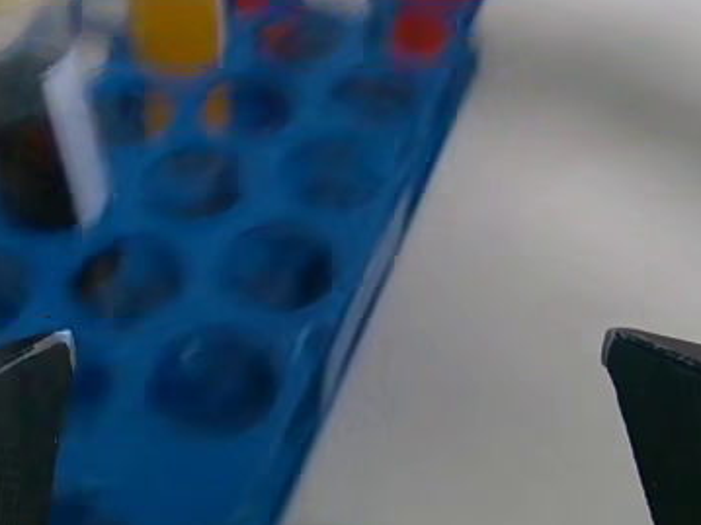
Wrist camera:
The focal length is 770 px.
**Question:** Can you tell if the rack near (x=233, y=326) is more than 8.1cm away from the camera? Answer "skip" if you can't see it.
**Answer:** Yep

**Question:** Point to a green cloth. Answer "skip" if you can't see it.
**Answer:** skip

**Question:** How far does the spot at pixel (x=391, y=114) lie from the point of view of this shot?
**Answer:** 23.2cm

